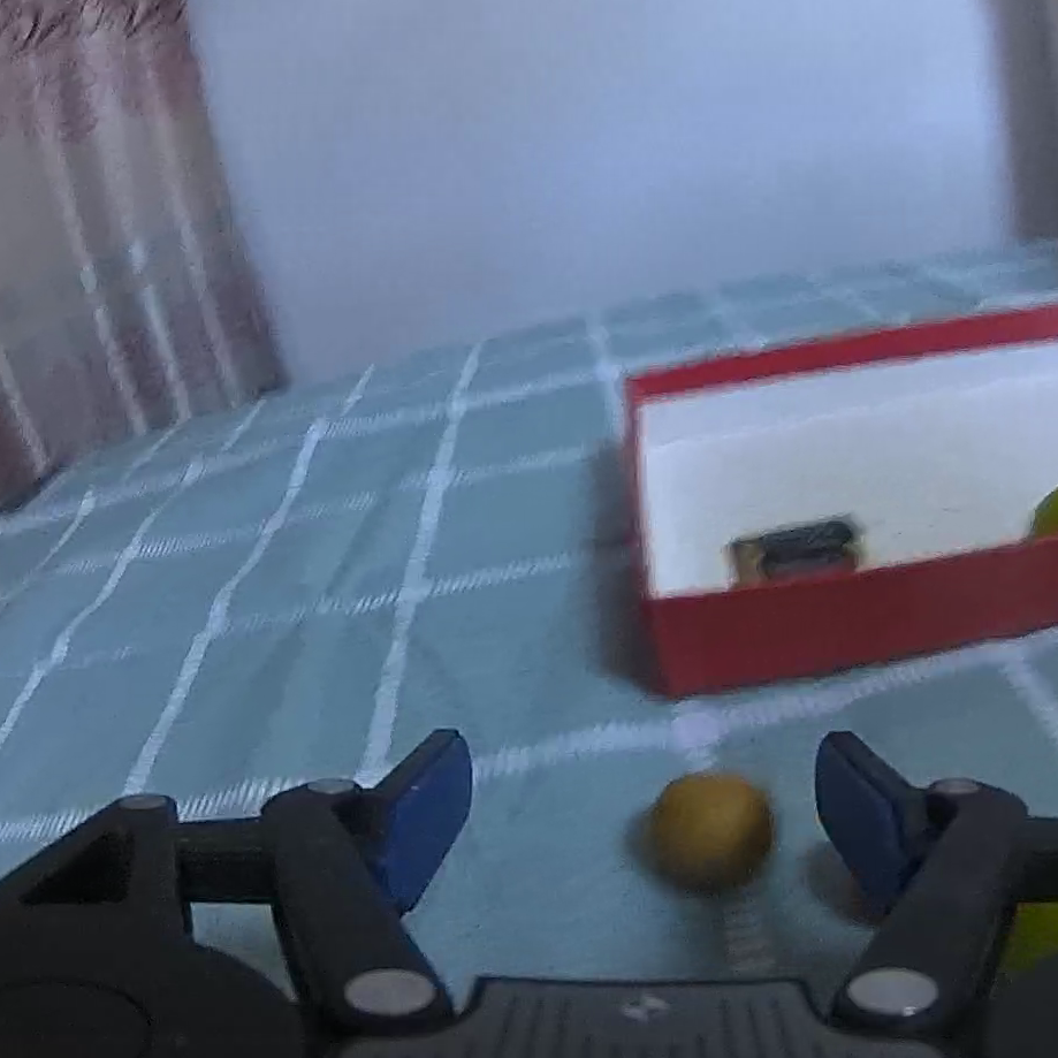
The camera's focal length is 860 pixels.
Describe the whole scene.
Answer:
A black gripper with blue-padded fingers is open over a blue-green cloth with white lines, with a small yellow-brown ball-like object between its fingers. Beyond it, to the right, is a red box with a white inside holding a dark item and part of something green. A pale wall and a striped, reddish fabric are in the background.
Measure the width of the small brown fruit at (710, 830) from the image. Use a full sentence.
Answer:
Measured across, the small brown fruit at (710, 830) comes to 1 inch.
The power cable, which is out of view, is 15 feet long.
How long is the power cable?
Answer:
15 feet
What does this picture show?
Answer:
It shows an open gripper reaching towards a small yellow-brown object on a checked cloth, near an open box with a few things in it.
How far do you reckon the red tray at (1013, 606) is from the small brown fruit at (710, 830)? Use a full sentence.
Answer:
A straight line from the red tray at (1013, 606) to the small brown fruit at (710, 830) would be 4 inches long.
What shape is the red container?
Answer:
A rectangular box
